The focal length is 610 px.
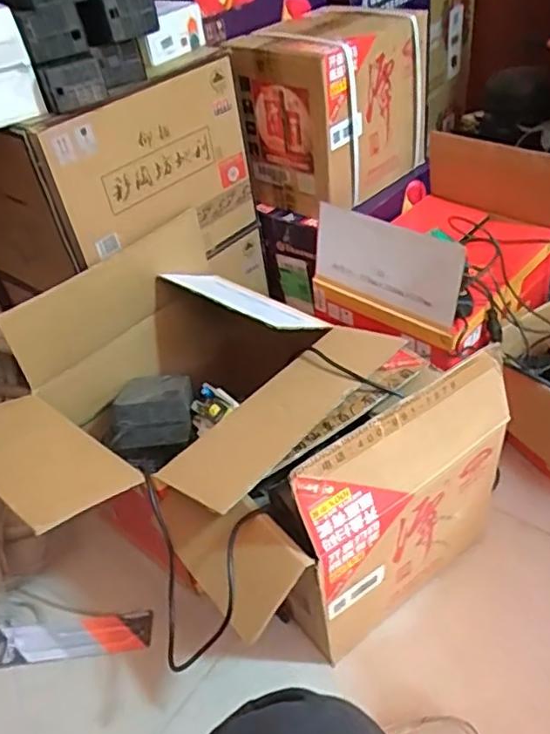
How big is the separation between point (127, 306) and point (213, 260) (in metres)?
0.213

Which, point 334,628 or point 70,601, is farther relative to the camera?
point 70,601

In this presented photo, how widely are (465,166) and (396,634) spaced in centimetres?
80.0

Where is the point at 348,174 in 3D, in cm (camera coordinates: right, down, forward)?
(13.4, -34.9, 109.3)

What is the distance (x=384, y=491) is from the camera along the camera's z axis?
683mm

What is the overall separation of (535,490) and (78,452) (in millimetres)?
724

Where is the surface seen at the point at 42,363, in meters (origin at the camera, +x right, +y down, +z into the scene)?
(-0.349, -0.005, 0.933)

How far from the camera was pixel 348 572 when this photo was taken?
719 mm

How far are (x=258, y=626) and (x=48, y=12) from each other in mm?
753

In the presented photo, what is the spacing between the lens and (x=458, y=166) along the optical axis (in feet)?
3.605

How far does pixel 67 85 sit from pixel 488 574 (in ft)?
2.927

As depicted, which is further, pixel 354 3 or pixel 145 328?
pixel 354 3

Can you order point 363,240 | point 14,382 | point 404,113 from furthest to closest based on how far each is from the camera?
1. point 14,382
2. point 404,113
3. point 363,240

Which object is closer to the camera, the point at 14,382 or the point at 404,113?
the point at 404,113

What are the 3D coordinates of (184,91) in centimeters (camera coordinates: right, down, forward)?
(-14.0, -42.8, 94.7)

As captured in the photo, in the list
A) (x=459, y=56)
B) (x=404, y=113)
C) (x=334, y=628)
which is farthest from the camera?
(x=459, y=56)

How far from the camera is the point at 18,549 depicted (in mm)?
1062

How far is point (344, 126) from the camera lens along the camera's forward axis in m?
1.029

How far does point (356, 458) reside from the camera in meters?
0.659

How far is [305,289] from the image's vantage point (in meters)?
1.226

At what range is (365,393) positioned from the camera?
2.625 ft

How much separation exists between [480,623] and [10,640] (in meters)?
0.686

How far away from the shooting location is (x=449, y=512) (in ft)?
2.622
